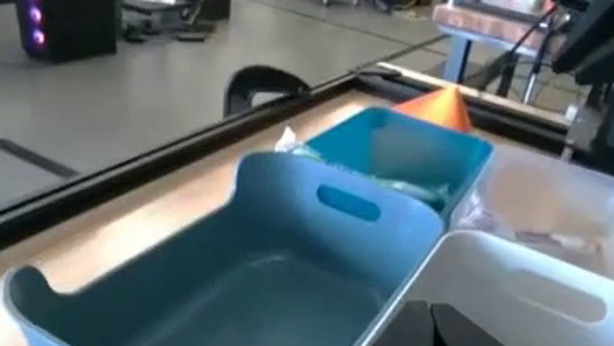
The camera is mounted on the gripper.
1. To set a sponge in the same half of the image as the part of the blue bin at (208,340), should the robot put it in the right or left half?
left
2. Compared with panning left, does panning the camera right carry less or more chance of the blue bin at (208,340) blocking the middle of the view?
less
